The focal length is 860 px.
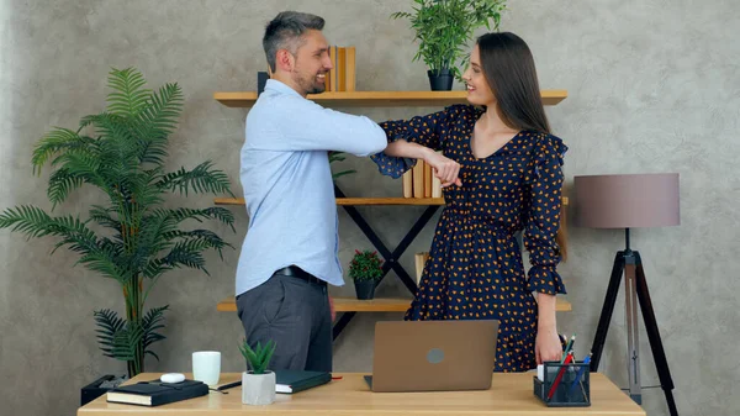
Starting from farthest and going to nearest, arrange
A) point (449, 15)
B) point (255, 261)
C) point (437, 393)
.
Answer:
point (449, 15)
point (255, 261)
point (437, 393)

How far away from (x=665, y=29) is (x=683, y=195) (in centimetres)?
89

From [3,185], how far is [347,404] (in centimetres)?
341

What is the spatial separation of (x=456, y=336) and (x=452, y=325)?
3 centimetres

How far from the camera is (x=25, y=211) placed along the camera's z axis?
425cm

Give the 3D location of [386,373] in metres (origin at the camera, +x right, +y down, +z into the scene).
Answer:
(0.04, 0.41, 2.13)

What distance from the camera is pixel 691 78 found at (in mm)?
4539

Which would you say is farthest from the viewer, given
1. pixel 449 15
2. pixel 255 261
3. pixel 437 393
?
pixel 449 15

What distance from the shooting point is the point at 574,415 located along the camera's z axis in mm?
1962

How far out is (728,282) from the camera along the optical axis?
15.0 feet

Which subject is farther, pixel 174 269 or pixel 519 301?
pixel 174 269

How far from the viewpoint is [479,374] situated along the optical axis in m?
2.16

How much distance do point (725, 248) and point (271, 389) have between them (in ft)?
10.9

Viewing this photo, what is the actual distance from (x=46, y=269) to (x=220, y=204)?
1.14 m

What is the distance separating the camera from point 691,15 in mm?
4539

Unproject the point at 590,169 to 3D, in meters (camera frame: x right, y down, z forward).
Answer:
(1.18, -0.20, 4.59)

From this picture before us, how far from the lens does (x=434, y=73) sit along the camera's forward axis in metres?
4.22

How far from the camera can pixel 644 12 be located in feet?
14.9

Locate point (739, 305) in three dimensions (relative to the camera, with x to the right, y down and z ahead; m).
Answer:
(1.97, 0.52, 4.56)

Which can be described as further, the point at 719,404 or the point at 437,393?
the point at 719,404

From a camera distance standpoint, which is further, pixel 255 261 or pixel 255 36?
pixel 255 36

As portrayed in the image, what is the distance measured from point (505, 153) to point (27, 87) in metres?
3.11

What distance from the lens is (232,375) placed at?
2.42 metres
